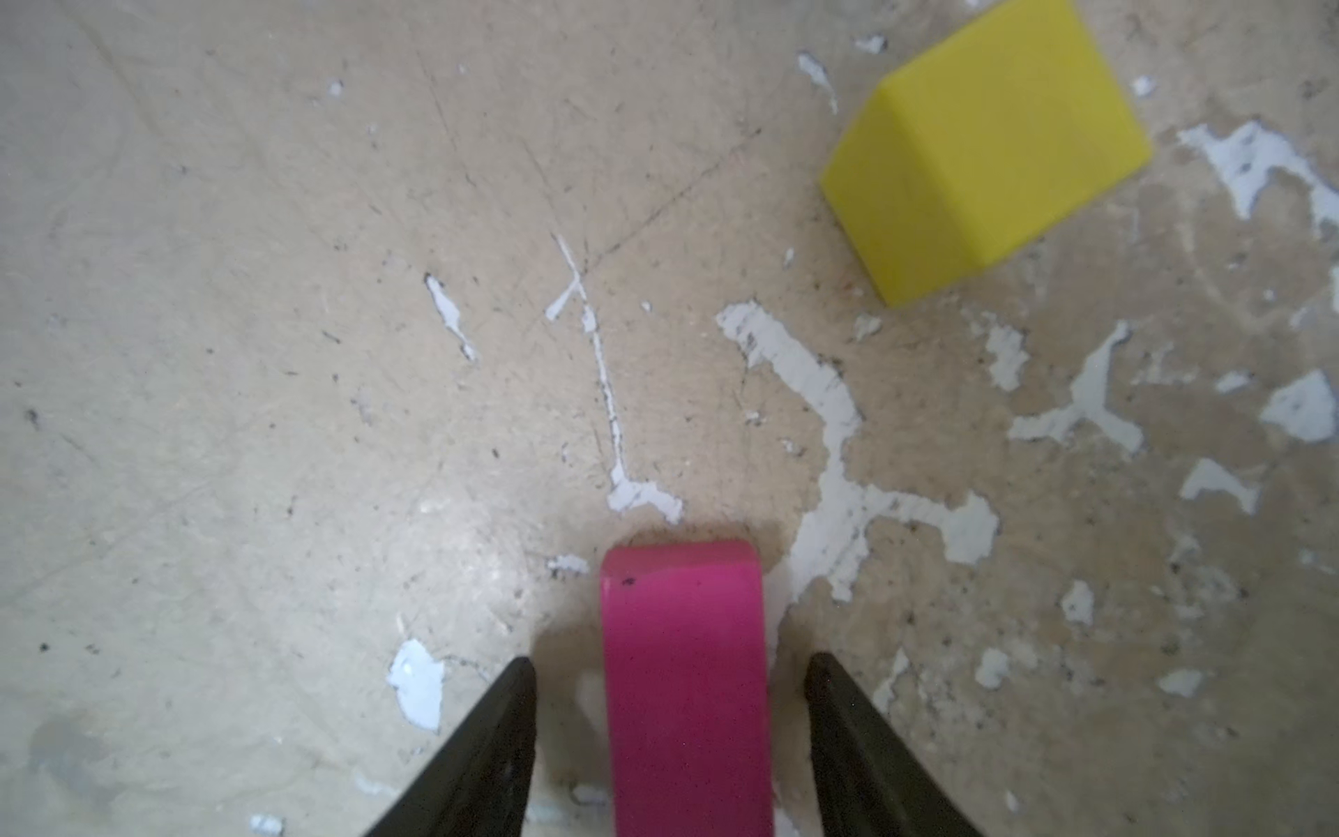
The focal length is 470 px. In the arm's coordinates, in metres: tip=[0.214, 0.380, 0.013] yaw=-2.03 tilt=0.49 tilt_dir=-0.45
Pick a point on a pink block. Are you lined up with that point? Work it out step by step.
Pink block: at (681, 597)
Where the gripper would land: (663, 686)
Offset right in the picture ≈ 0.003 m
Offset up in the picture ≈ 0.021 m
Picture right, in the arm's axes = (cos(yaw), sin(yaw)) = (cos(-2.03), sin(-2.03)) = (-0.443, -0.896)
Picture up, in the arm's axes = (-sin(yaw), cos(yaw)) = (0.896, -0.443)
Move = offset right × picture right + offset up × picture up = 0.003 × (-0.443, -0.896) + 0.021 × (0.896, -0.443) = (0.017, -0.012) m
Target = tip + move = (0.214, 0.380) + (0.017, -0.012) = (0.231, 0.368) m
Length of the move = √(0.017² + (-0.012)²) = 0.021 m
Lined up (within 0.02 m)? 0.021 ≥ 0.02, so no
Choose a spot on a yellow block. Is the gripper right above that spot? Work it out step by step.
Yellow block: at (997, 132)
Where the gripper would land: (663, 686)
Offset right in the picture ≈ 0.049 m
Offset up in the picture ≈ 0.088 m
Picture right, in the arm's axes = (cos(yaw), sin(yaw)) = (cos(-2.03), sin(-2.03)) = (-0.443, -0.896)
Picture up, in the arm's axes = (-sin(yaw), cos(yaw)) = (0.896, -0.443)
Move = offset right × picture right + offset up × picture up = 0.049 × (-0.443, -0.896) + 0.088 × (0.896, -0.443) = (0.057, -0.083) m
Target = tip + move = (0.214, 0.380) + (0.057, -0.083) = (0.271, 0.297) m
Length of the move = √(0.057² + (-0.083)²) = 0.101 m
Lined up (within 0.02 m)? 0.101 ≥ 0.02, so no
